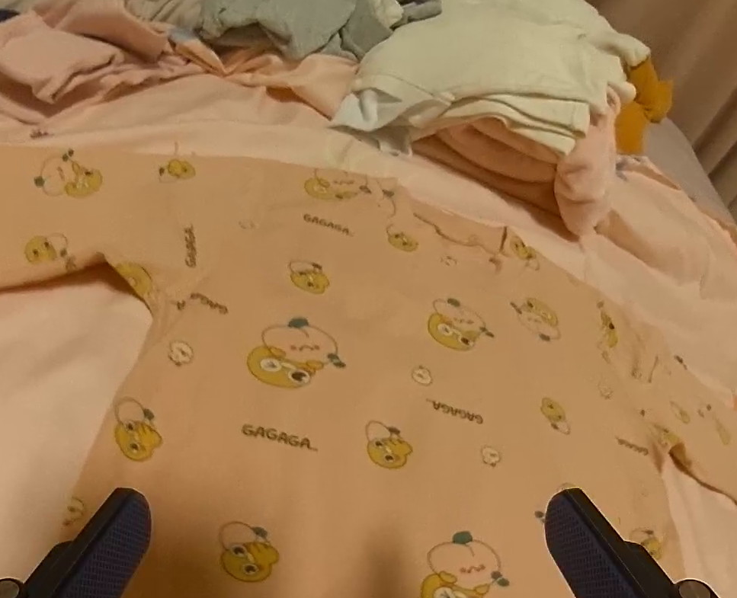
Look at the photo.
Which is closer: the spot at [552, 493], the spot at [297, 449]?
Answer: spot at [297, 449]
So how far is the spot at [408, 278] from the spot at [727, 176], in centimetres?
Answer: 156.2
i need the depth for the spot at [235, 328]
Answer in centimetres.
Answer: 23.3
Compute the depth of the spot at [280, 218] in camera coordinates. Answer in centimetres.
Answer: 31.2
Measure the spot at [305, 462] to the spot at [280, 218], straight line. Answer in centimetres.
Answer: 17.3
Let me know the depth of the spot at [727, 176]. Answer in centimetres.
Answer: 122.5
